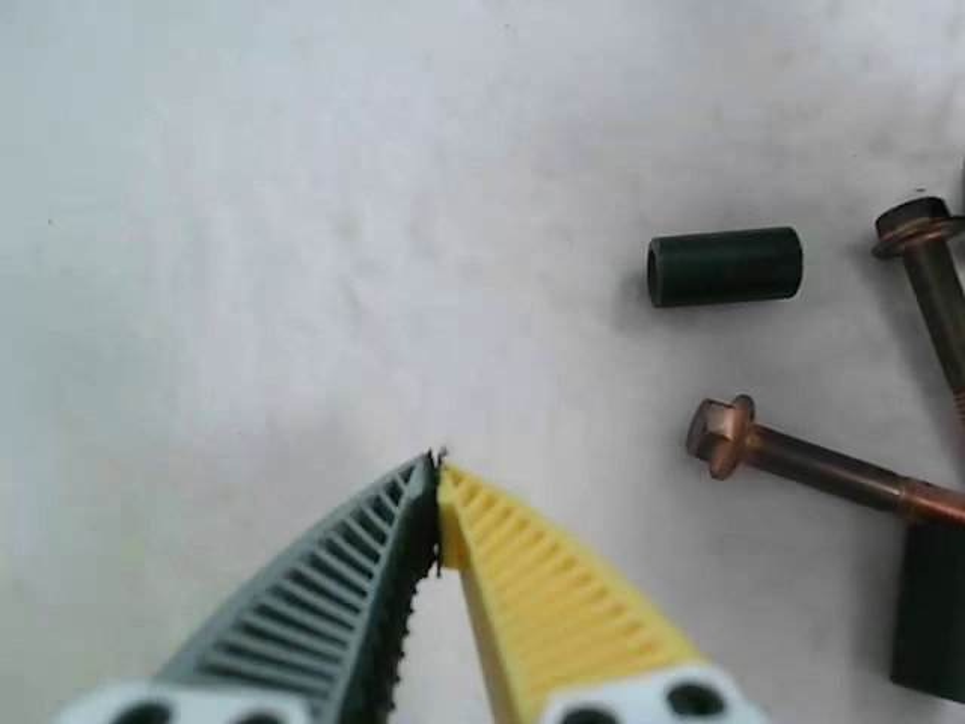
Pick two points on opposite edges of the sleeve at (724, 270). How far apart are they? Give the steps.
True size ≈ 1.9 cm
Edge pixels: (722, 233), (727, 302)
Apparent size = √((727 - 722)² + (302 - 233)²) = 69 px
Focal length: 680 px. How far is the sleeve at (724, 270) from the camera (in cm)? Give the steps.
Depth = focal length × true size / apparent size = 680 × 1.9 / 69 = 18.7 cm
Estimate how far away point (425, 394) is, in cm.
19.8
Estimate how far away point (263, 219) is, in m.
0.22
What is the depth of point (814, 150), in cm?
20.0
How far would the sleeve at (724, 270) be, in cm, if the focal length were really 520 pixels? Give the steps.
Depth = focal length × true size / apparent size = 520 × 1.9 / 69 = 14.3 cm
